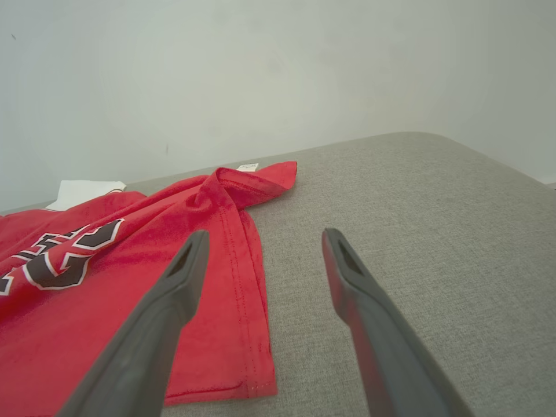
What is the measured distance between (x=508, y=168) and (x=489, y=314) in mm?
252

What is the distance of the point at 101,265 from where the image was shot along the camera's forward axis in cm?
23.5

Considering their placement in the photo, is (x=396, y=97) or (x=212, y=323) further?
(x=396, y=97)

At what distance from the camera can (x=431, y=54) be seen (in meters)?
0.57

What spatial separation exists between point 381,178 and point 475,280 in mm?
160

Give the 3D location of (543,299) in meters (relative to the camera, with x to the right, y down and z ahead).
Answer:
(0.171, 0.058, 0.171)

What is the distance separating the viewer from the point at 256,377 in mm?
147

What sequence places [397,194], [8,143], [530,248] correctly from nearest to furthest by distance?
[530,248]
[397,194]
[8,143]

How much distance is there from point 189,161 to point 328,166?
0.36 metres

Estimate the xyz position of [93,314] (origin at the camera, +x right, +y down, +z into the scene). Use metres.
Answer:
(-0.136, 0.078, 0.199)

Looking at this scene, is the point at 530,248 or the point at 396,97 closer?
the point at 530,248

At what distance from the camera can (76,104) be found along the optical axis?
0.54 m

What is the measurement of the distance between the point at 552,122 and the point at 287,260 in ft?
2.67

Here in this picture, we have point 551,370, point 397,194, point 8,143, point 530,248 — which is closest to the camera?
point 551,370

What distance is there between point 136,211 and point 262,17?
0.44 metres

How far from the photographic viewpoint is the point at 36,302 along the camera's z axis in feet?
0.69

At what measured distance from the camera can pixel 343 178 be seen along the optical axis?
0.33m

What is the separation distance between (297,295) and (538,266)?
0.569ft

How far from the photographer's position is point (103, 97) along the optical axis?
54.3 cm

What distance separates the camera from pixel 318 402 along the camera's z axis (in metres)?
0.14

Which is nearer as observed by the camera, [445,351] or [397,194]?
[445,351]

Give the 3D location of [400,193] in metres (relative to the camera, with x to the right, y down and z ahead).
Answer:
(0.126, -0.015, 0.290)

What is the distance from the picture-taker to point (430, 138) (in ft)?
1.44
